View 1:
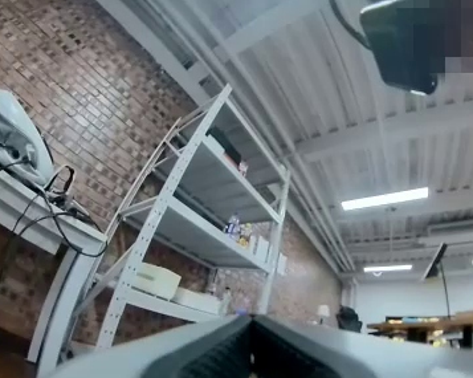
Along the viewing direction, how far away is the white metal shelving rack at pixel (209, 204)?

1.63 meters

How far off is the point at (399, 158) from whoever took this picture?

2.20 meters

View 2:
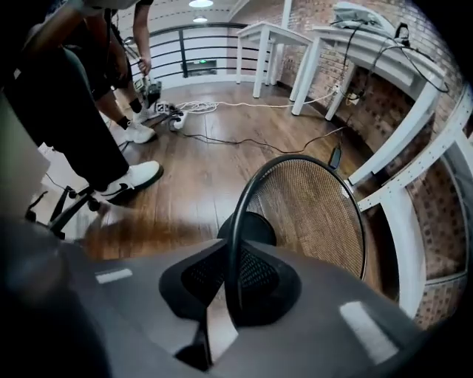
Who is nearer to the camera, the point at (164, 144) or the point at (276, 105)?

The point at (164, 144)

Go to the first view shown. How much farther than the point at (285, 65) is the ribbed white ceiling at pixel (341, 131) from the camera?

0.31 meters

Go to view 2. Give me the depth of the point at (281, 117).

0.75 meters

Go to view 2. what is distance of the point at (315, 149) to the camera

0.58 meters

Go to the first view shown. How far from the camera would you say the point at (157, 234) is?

1.28 meters

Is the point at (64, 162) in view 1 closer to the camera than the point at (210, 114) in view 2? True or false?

False

